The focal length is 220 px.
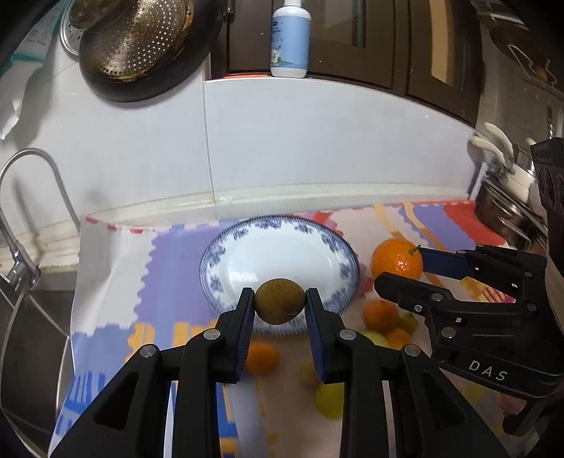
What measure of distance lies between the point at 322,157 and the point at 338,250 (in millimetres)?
162

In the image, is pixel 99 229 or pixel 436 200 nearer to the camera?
pixel 99 229

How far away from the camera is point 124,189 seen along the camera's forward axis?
30.2 centimetres

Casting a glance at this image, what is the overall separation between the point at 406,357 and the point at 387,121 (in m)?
0.399

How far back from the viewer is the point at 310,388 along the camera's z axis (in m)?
0.174

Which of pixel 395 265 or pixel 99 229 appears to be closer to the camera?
pixel 395 265

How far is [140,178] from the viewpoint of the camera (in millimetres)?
299

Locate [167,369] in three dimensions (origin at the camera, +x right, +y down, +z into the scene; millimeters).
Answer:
(-42, 48, 62)

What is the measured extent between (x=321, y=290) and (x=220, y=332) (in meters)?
0.206

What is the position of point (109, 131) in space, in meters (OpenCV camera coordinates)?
(-0.269, -0.172, 0.232)

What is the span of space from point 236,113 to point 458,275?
328 mm

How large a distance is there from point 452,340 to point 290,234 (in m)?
0.297

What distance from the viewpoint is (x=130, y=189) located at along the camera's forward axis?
0.306 m

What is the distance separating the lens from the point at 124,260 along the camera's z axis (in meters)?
0.300

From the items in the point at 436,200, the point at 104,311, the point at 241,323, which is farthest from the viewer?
the point at 436,200

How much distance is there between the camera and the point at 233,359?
68 millimetres

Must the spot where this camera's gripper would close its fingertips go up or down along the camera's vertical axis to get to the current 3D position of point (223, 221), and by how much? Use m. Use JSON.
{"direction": "up", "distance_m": 0.066}

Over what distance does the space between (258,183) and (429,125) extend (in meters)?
0.385

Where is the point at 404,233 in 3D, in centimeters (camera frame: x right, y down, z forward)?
(24.6, -1.2, 37.5)

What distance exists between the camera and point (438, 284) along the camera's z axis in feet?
0.897

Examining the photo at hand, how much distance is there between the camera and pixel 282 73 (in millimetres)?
259

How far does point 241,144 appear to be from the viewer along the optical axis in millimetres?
310

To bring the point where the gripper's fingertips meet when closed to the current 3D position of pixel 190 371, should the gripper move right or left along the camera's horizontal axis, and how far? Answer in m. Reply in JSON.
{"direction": "left", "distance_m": 0.028}

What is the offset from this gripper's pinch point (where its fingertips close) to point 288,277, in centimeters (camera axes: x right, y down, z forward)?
(1.2, 1.6, 15.6)

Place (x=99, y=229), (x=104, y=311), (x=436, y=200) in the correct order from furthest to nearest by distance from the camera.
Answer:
(x=436, y=200) → (x=99, y=229) → (x=104, y=311)

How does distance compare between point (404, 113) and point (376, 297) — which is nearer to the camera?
point (376, 297)

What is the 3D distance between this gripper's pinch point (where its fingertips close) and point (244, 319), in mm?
43
